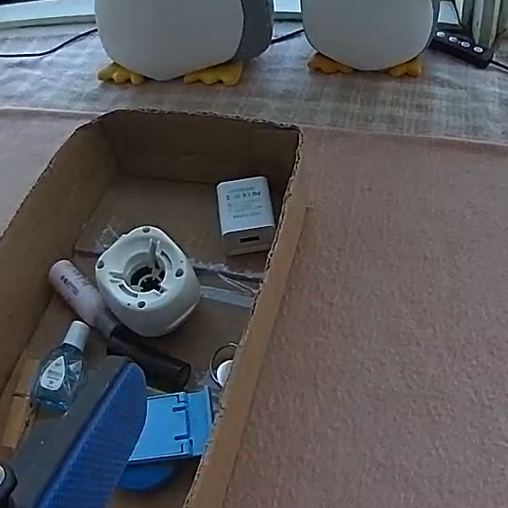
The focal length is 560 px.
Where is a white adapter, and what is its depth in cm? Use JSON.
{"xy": [244, 201], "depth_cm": 35.8}
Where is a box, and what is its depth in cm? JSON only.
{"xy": [134, 168], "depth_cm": 41.2}
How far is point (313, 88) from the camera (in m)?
0.49
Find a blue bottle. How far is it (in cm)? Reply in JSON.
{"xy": [58, 376], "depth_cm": 28.2}
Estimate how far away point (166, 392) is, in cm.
29.9
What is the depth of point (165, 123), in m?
0.38
